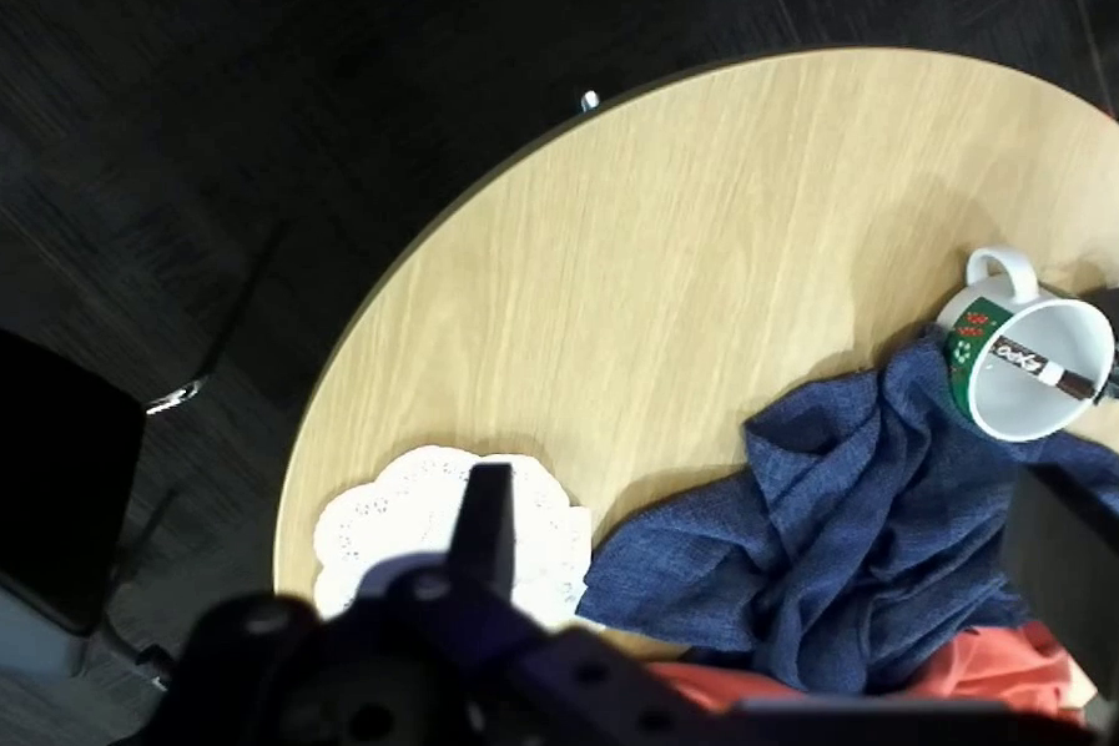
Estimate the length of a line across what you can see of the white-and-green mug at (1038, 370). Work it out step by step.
Actual span ≈ 13.5 cm
Opposite edges: (947, 304), (1089, 407)
Span in the image = √((1089 - 947)² + (407 - 304)²) = 175 px
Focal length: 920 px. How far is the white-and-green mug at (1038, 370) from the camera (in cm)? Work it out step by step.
Distance from the camera = focal length × actual span / span in the image = 920 × 13.5 / 175 = 71.0 cm
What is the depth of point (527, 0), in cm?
127.5
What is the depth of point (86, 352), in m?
1.373
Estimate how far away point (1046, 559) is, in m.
0.146
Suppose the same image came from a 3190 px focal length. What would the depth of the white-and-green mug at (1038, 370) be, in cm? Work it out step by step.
Distance from the camera = focal length × actual span / span in the image = 3190 × 13.5 / 175 = 246.1 cm
